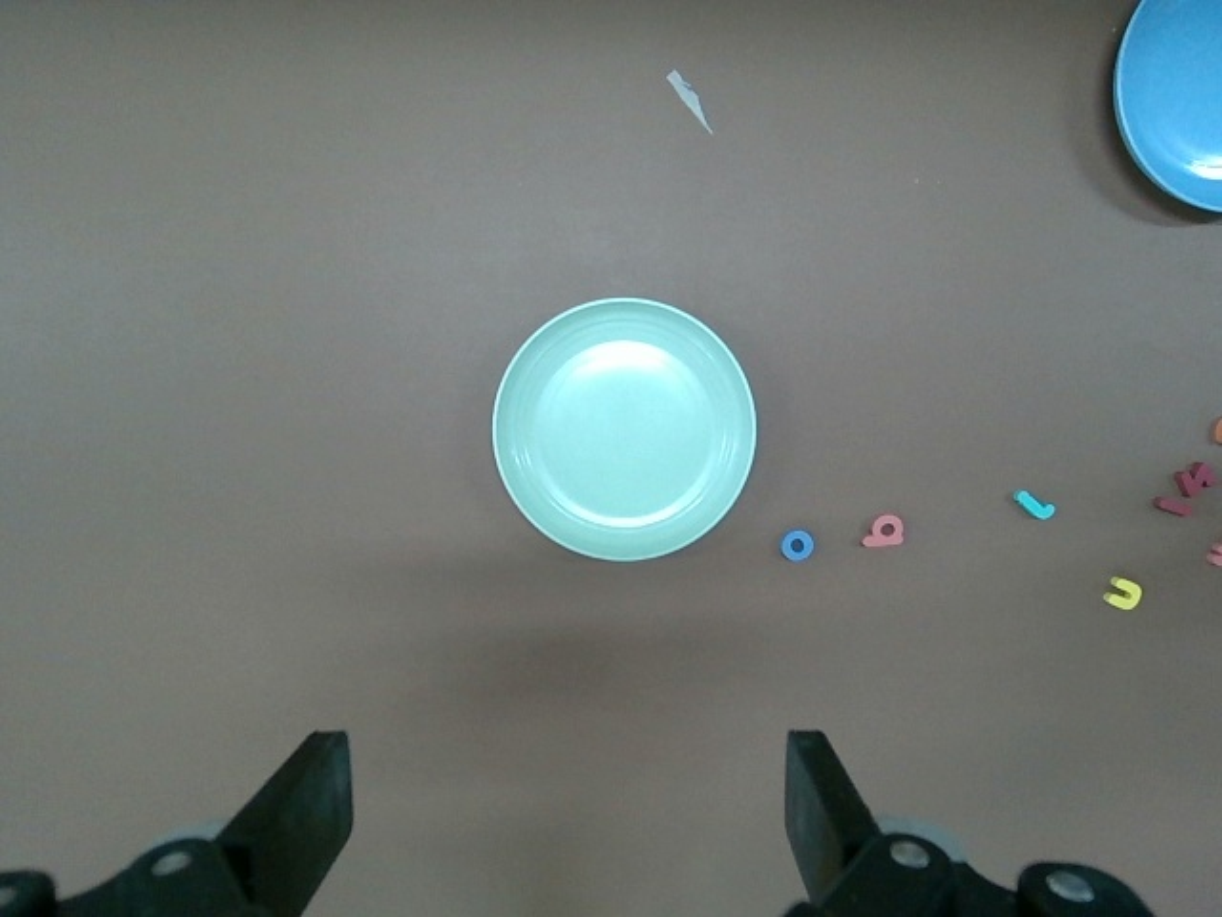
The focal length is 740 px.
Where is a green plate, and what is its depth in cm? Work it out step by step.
Location: (625, 430)
Edges: (491, 429), (757, 429)
Span in pixels = 757 - 491 = 266 px
Physical span: about 19.8 cm
Depth = focal length * physical span / span in pixels = 740 * 19.8 / 266 = 55.1 cm
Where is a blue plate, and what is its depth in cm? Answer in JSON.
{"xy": [1175, 98], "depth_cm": 55.4}
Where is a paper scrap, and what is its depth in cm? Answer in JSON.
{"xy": [688, 100], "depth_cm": 55.3}
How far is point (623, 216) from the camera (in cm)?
56.1
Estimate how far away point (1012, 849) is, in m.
0.624
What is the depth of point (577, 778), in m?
0.608
